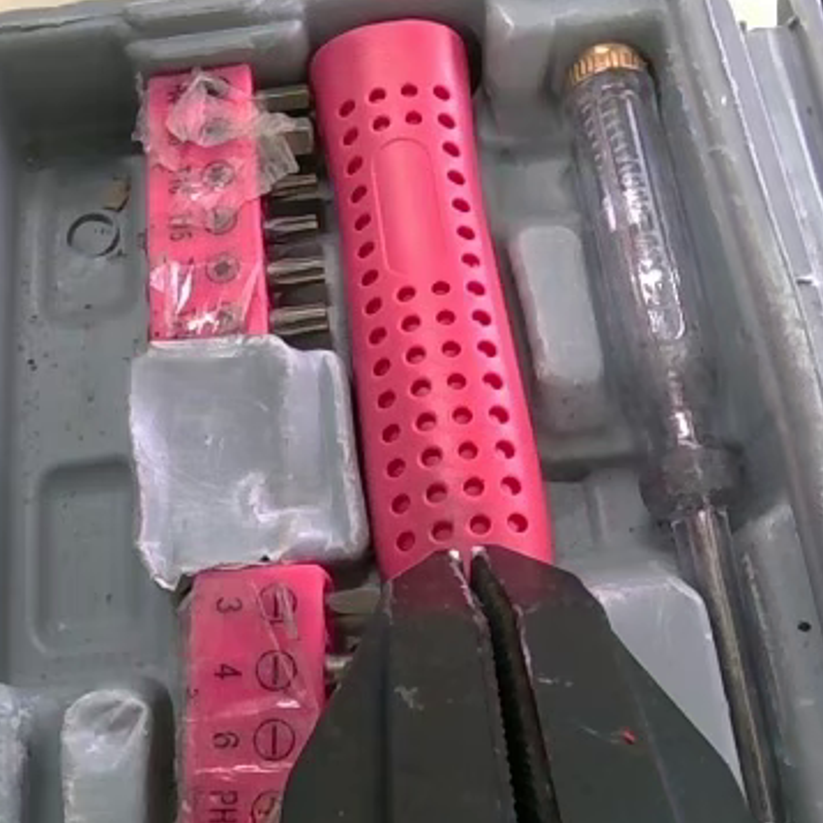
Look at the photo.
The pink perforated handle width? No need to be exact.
about 0.02 m

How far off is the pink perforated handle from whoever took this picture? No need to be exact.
about 0.11 m

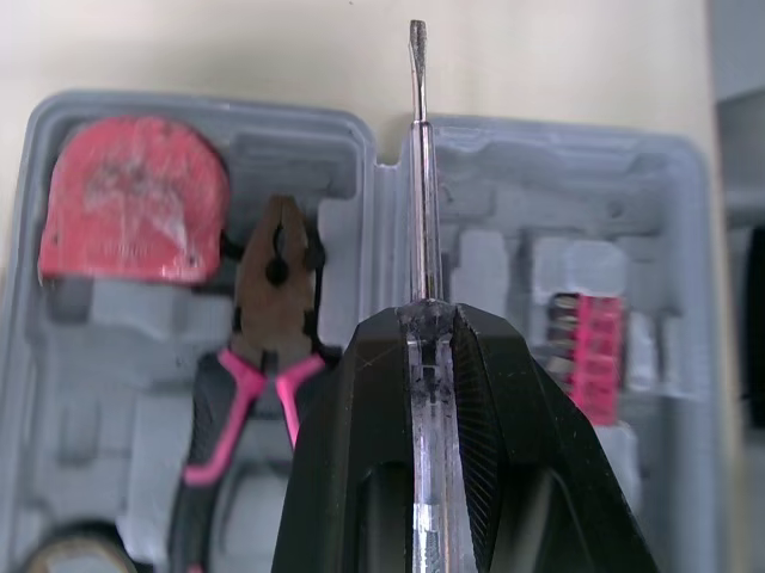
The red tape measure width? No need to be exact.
about 0.06 m

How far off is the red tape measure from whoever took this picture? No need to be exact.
about 0.16 m

